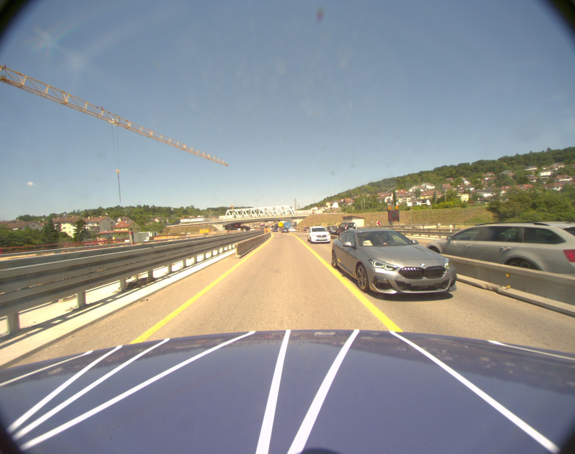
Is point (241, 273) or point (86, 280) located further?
point (241, 273)

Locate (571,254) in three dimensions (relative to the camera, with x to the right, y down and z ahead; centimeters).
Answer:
(530, 47, 378)

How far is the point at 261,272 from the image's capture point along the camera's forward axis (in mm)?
7597

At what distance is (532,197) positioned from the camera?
78979 millimetres

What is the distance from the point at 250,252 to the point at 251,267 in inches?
183

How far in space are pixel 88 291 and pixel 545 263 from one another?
913 cm

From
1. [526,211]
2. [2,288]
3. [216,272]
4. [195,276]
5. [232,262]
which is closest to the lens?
[2,288]

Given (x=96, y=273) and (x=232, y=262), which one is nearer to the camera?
(x=96, y=273)

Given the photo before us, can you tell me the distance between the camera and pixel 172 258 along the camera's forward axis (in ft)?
22.0

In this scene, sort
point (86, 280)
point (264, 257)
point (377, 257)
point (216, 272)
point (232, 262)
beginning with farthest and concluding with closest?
point (264, 257) → point (232, 262) → point (216, 272) → point (377, 257) → point (86, 280)

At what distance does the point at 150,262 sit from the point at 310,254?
7.98 m

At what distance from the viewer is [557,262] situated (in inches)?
155

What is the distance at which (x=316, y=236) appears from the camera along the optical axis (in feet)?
59.9

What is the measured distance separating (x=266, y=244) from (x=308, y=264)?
34.9 ft

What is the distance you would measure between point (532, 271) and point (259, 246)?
50.2ft

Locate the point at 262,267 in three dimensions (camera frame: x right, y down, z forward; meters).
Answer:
(-1.09, 1.61, 8.39)

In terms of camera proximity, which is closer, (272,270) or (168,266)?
(168,266)

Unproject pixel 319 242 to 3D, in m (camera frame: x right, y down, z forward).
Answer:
(3.08, 1.29, 20.01)

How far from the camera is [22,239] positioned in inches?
3119

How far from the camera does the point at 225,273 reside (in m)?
7.59

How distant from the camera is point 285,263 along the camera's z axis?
30.7 feet

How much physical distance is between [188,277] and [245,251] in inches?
208

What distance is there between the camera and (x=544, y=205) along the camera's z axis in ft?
251
